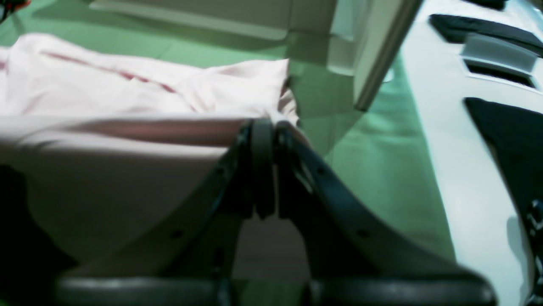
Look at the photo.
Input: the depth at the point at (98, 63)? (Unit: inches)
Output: Around 18.0 in.
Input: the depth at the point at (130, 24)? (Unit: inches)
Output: Around 23.1 in.
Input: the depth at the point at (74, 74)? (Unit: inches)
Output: Around 16.9 in.
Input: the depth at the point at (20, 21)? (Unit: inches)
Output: Around 22.0 in.
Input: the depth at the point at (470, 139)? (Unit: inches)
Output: Around 16.4 in.
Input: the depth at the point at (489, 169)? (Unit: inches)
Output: Around 14.9 in.
